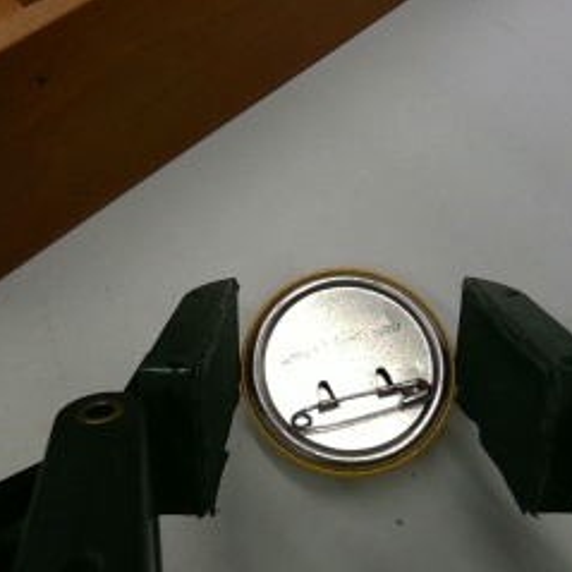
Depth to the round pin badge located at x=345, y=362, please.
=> Somewhere near 9.2 cm.
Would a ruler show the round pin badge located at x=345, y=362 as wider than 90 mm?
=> No
